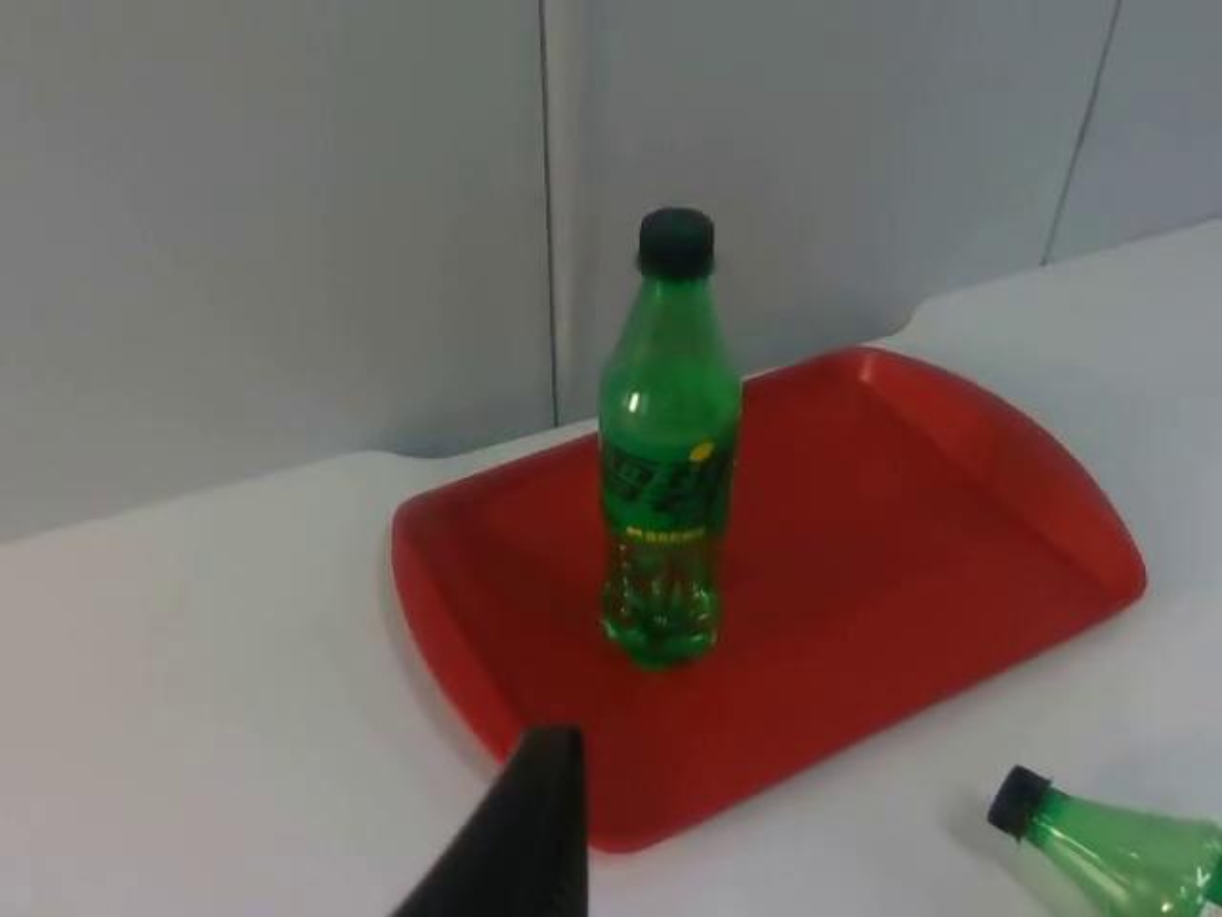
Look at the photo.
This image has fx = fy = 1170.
Find the standing bottle. Give the pixel, then the depth in metres. If something is missing from the image, reply NOT_FOUND.
=> (669, 478), 0.497 m
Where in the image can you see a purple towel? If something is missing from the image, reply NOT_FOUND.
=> NOT_FOUND
